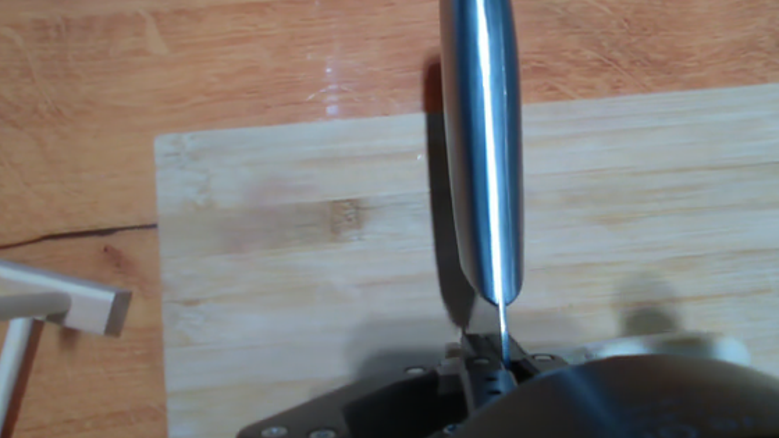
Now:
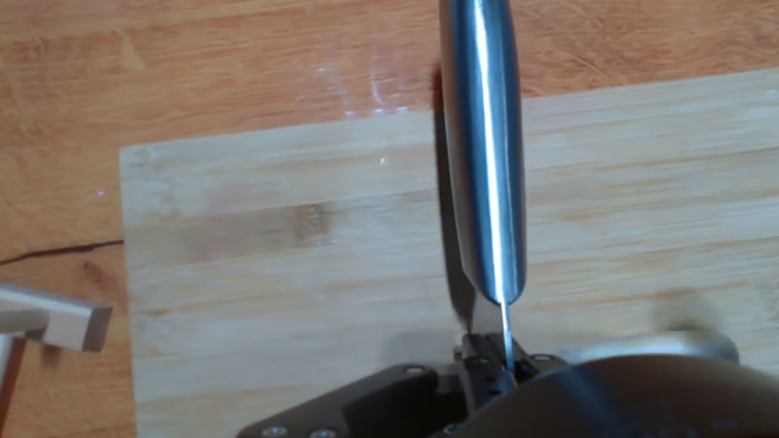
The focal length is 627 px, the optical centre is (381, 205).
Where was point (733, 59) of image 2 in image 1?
[754, 64]
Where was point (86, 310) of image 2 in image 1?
[109, 295]
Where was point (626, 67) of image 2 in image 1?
[650, 68]
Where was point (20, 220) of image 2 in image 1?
[38, 201]
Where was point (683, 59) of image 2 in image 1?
[705, 62]
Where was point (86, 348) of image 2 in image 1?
[108, 332]
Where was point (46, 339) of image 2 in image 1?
[67, 323]
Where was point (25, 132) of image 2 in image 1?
[45, 113]
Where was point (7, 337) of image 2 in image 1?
[27, 320]
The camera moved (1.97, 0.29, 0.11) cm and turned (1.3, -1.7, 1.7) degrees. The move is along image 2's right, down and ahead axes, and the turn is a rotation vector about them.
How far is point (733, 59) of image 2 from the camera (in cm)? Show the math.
Match in image 1: (754, 64)
Lens distortion: small
Without the rotation = (754, 64) rotated by (-1.3, 1.7, -1.7) degrees = (773, 65)
Disparity in x = 773 - 733 = 40 px
Pixels from centre = 773 - 381 = 392 px
Depth = (focal length * move right - pixels from centre * move ahead) / disparity = (627 * 1.97 - 392 * 0.11) / 40 = (1235.19 - 43.12) / 40 = 1192.07 / 40 = 29.8 cm
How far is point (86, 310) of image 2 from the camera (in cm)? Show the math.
Match in image 1: (109, 295)
Lens distortion: small
Without the rotation = (109, 295) rotated by (-1.3, 1.7, -1.7) degrees = (133, 316)
Disparity in x = 133 - 86 = 47 px
Pixels from centre = 133 - 381 = -248 px
Depth = (focal length * move right - pixels from centre * move ahead) / disparity = (627 * 1.97 - (-248) * 0.11) / 47 = (1235.19 - (-27.28)) / 47 = 1262.47 / 47 = 26.9 cm
